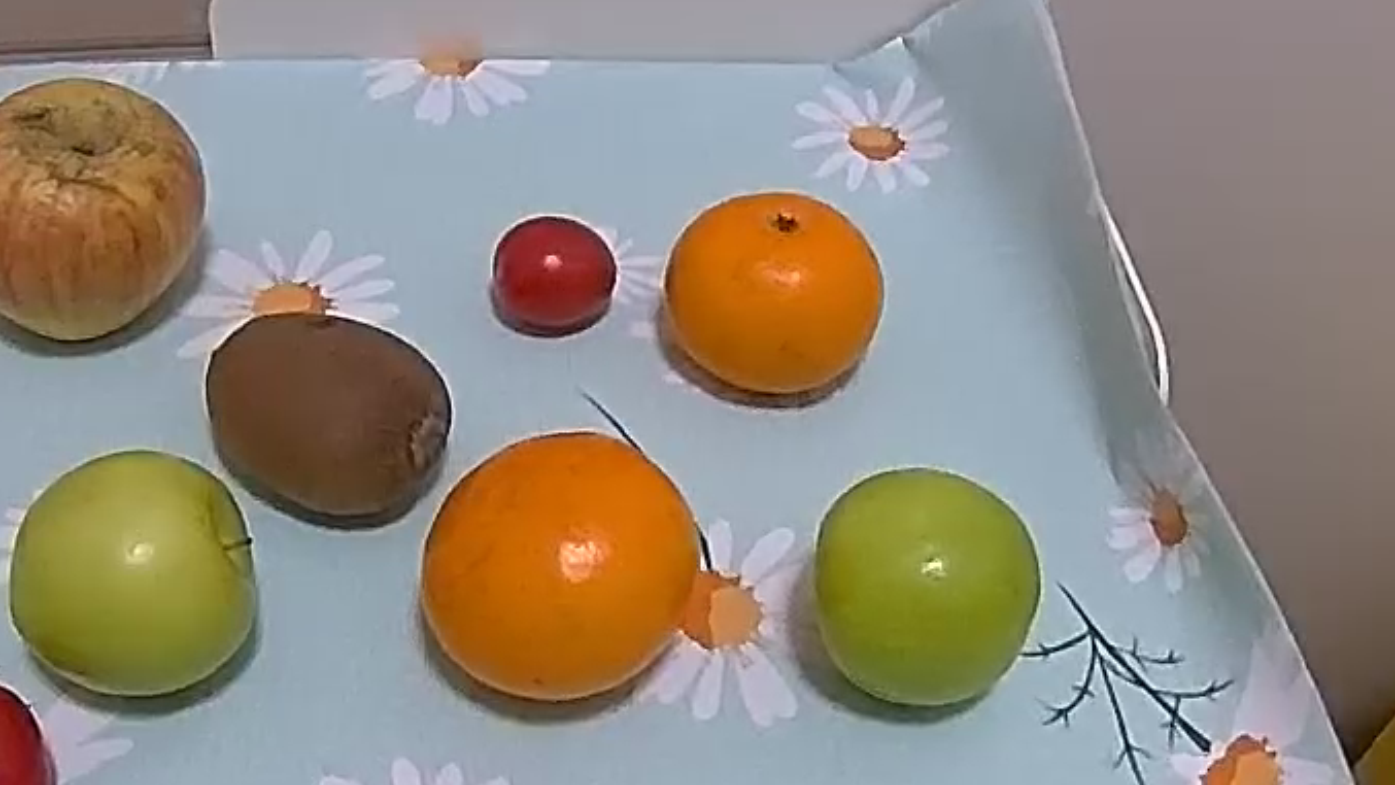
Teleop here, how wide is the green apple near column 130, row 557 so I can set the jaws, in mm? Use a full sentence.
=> To grasp the green apple near column 130, row 557, the gripper must open about 53 millimeters.
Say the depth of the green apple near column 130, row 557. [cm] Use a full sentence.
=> From the viewpoint of this photo, the green apple near column 130, row 557 is 31.4 centimeters away.
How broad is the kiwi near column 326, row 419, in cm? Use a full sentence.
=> From the image, the width of the kiwi near column 326, row 419 is estimated at 6.3 centimeters.
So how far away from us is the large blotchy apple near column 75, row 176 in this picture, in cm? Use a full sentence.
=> The camera sees the large blotchy apple near column 75, row 176 at a depth of 38.5 centimeters.
